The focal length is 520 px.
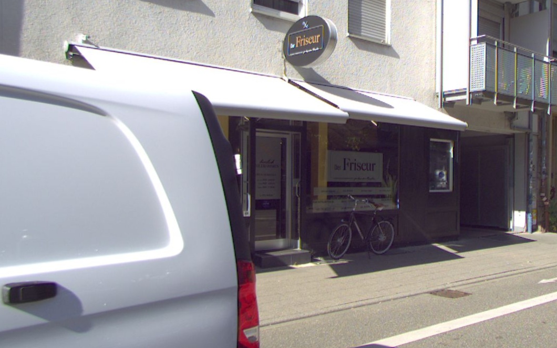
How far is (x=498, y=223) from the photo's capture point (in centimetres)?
1481

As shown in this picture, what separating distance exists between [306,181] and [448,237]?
4.52m

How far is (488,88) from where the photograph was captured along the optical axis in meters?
11.0

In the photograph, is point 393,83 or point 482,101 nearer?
point 393,83

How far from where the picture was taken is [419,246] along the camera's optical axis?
11169mm

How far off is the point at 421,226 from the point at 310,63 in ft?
15.7

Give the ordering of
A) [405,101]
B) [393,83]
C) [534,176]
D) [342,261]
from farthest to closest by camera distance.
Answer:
[534,176] → [393,83] → [405,101] → [342,261]

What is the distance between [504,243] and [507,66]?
3.92 meters

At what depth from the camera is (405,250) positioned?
417 inches

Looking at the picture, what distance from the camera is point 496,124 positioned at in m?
13.3

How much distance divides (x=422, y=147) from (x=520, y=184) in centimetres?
472

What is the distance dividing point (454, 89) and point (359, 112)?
13.9 ft

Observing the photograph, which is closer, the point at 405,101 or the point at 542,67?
the point at 405,101

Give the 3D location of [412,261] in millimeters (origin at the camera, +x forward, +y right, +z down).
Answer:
(9486, 2526, 1560)

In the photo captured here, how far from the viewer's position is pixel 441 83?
1161 cm

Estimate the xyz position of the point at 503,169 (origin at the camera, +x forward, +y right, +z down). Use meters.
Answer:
(14.75, 6.64, -0.13)

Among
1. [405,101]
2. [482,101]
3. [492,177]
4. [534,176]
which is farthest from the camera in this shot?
[492,177]

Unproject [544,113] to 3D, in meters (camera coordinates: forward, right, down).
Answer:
(12.85, 6.89, -1.50)

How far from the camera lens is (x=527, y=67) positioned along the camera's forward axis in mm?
11611

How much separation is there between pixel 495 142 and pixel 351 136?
5.48 metres

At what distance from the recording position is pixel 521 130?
14409 millimetres

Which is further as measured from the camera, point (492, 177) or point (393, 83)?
point (492, 177)

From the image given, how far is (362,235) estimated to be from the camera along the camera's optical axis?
9948mm
